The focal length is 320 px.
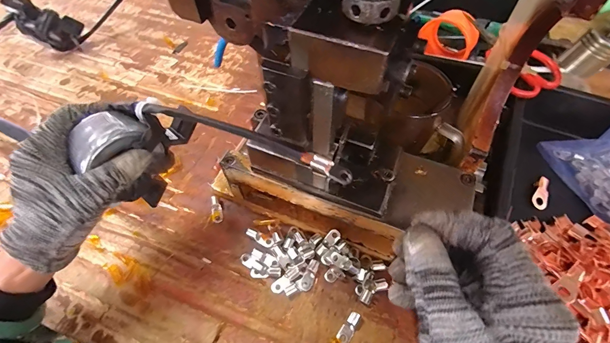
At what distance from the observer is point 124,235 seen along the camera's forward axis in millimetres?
368

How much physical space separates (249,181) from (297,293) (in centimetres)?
12.6

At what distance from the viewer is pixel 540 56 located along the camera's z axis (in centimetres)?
41.7

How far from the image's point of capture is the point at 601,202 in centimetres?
36.7

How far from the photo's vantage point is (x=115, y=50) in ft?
1.858

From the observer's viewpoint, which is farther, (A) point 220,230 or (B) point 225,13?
(A) point 220,230

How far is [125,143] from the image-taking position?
24.2 centimetres

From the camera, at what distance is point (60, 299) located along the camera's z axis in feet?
1.065

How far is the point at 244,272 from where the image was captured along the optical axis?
34.1cm

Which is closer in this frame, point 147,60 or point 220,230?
point 220,230

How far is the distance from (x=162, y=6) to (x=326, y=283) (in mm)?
629

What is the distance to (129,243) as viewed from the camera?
363 millimetres

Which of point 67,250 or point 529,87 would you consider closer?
point 67,250

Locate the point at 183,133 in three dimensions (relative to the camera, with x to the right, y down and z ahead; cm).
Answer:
(-11.2, -3.5, 29.3)

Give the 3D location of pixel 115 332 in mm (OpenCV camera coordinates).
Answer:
(-184, 156, 308)

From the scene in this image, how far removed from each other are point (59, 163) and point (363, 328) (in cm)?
29.4

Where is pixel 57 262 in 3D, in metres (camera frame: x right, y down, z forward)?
(-0.186, 0.068, 0.238)

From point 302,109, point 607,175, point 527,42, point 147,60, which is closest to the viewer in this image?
point 302,109

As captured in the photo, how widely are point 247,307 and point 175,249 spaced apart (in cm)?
10.7

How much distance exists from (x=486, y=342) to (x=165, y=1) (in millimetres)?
747

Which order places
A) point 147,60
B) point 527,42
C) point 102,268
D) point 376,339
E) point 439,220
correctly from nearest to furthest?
1. point 439,220
2. point 527,42
3. point 376,339
4. point 102,268
5. point 147,60

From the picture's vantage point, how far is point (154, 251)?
0.356 m

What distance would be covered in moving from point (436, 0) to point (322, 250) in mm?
489
